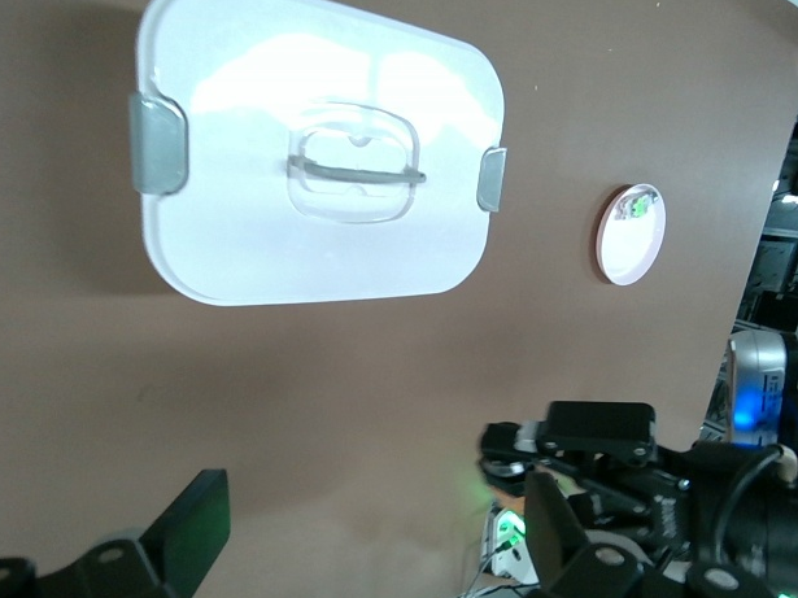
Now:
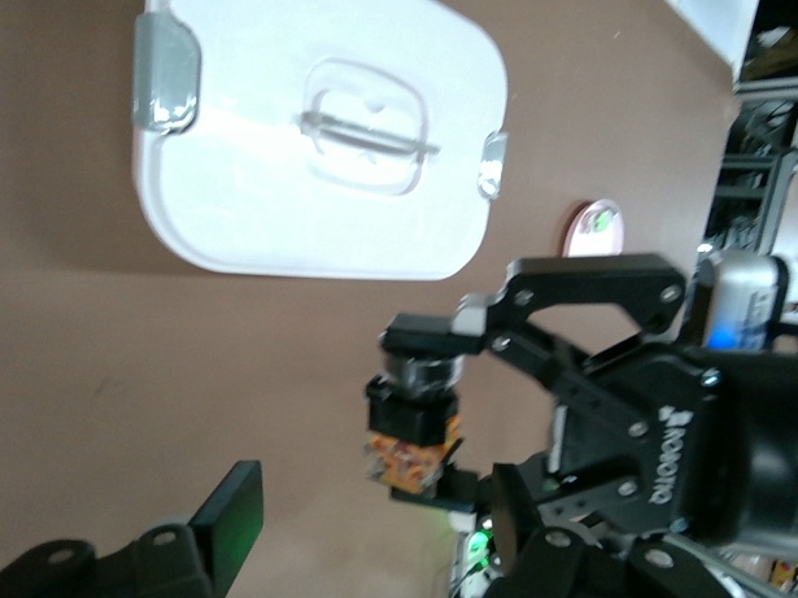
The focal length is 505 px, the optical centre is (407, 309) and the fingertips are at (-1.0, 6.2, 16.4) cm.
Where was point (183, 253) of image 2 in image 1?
[187, 294]
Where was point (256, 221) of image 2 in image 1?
[250, 260]
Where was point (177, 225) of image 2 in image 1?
[177, 272]
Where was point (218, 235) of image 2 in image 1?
[217, 277]
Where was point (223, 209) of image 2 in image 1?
[219, 254]
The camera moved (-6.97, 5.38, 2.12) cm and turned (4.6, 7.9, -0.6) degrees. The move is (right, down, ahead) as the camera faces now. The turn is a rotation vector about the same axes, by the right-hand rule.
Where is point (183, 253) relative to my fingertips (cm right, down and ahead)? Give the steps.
In image 1: (187, 294)
Lens distortion: small
Without the rotation = (187, 294) rotated by (-4.6, -7.9, 0.6) degrees = (98, 332)
Disparity in x = 98 − 183 = -85 px
Pixels from centre = 98 − 407 = -309 px
Depth = (focal length × move right − pixels from centre × move ahead) ÷ disparity = (505 × (-6.97) − (-309) × 2.12) ÷ (-85) = (-3519.85 − (-655.08)) ÷ (-85) = -2864.77 ÷ (-85) = 33.7 cm
Right of the camera = (x − centre x) × depth ÷ focal length = (183 − 407) × 33.7 ÷ 505 = -14.9 cm
Down from the camera = (y − centre y) × depth ÷ focal length = (253 − 309) × 33.7 ÷ 505 = -3.7 cm
Offset = (right, down, depth) − fingertips = (-14.9, -3.7, 33.7) − (-1.0, 6.2, 16.4) = (-13.9, -9.9, 17.3) cm
If I closed now, would that point be between the fingertips? no
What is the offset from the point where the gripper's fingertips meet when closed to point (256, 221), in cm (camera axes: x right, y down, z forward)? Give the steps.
In image 1: (250, 260)
Lens distortion: small
Without the rotation = (250, 260) rotated by (-4.6, -7.9, 0.6) degrees = (171, 297)
Disparity in x = 171 − 256 = -85 px
Pixels from centre = 171 − 407 = -236 px
Depth = (focal length × move right − pixels from centre × move ahead) ÷ disparity = (505 × (-6.97) − (-236) × 2.12) ÷ (-85) = (-3519.85 − (-500.32)) ÷ (-85) = -3019.53 ÷ (-85) = 35.5 cm
Right of the camera = (x − centre x) × depth ÷ focal length = (256 − 407) × 35.5 ÷ 505 = -10.6 cm
Down from the camera = (y − centre y) × depth ÷ focal length = (221 − 309) × 35.5 ÷ 505 = -6.2 cm
Offset = (right, down, depth) − fingertips = (-10.6, -6.2, 35.5) − (-1.0, 6.2, 16.4) = (-9.6, -12.4, 19.1) cm
If I closed now, would that point be between the fingertips? no
